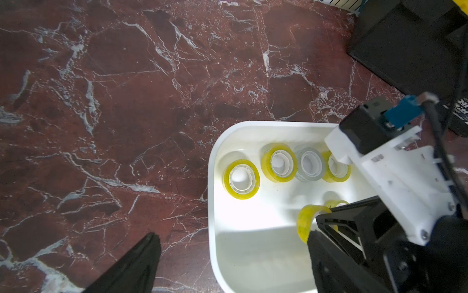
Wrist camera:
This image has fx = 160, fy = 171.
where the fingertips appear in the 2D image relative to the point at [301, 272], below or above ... Above.
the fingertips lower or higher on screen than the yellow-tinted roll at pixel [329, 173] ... Lower.
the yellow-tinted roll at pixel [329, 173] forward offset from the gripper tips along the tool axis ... 13.9 centimeters.
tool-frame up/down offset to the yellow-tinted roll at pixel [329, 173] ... Down 5.7 centimeters.
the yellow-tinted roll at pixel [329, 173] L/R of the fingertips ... Right.
